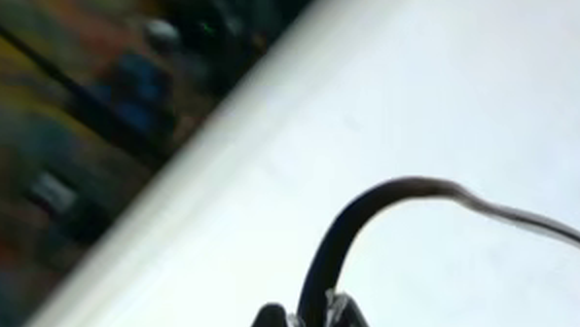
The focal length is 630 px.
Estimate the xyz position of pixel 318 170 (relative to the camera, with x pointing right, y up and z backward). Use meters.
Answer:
(0.023, -0.005, -0.520)

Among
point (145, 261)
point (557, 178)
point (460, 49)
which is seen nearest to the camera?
point (460, 49)

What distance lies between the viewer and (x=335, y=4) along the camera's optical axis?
0.478m

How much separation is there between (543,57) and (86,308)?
446 mm

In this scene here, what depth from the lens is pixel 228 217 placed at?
54.0 centimetres

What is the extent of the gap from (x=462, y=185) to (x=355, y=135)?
10.0 cm

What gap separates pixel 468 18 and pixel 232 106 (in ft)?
0.652

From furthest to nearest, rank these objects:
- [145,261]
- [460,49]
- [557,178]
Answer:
[145,261], [557,178], [460,49]

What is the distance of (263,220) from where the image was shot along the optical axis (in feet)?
1.770

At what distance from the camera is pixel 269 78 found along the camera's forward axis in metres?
0.503

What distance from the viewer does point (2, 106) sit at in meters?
2.023

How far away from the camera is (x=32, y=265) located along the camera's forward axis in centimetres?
191.3

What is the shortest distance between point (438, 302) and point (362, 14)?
0.265 metres

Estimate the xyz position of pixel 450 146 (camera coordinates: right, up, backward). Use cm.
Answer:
(12.9, 1.4, -50.9)

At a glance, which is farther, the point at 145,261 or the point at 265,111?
the point at 145,261

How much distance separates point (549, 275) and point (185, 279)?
31.8 cm

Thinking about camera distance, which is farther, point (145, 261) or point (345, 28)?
point (145, 261)

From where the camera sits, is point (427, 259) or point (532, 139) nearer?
point (532, 139)

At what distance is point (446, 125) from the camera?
19.74 inches

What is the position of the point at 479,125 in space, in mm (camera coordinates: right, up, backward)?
(151, 31, -501)

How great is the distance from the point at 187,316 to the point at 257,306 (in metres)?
0.065

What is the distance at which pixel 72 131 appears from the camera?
211.3 centimetres

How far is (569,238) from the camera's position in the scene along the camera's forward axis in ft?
1.771
